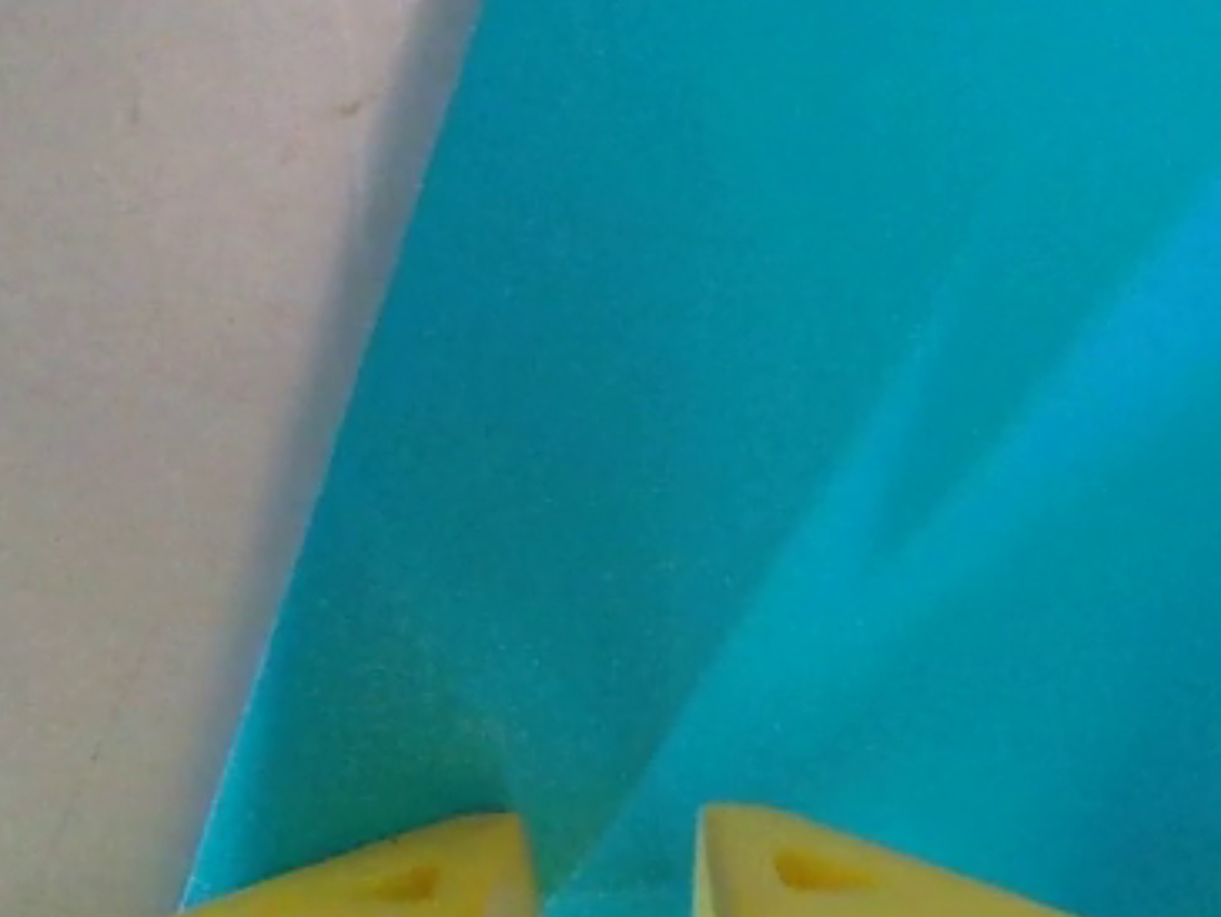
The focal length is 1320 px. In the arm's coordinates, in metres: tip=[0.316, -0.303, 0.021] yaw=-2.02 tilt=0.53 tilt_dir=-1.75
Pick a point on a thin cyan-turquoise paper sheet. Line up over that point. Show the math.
Thin cyan-turquoise paper sheet: pixel (881, 420)
Where the gripper would land: (595, 871)
Offset right in the image ≈ 0.023 m
Offset up in the image ≈ 0.030 m
Image right, in the arm's axes = (cos(yaw), sin(yaw)) = (cos(-2.02), sin(-2.02)) = (-0.434, -0.901)
Image up, in the arm's axes = (-sin(yaw), cos(yaw)) = (0.901, -0.434)
Move = offset right · image right + offset up · image up = 0.023 · (-0.434, -0.901) + 0.030 · (0.901, -0.434) = (0.017, -0.034) m
Target = tip + move = (0.316, -0.303) + (0.017, -0.034) = (0.333, -0.337) m
Length of the move = √(0.017² + (-0.034)²) = 0.038 m
Already lined up (within 0.02 m)? 0.038 ≥ 0.02, so no
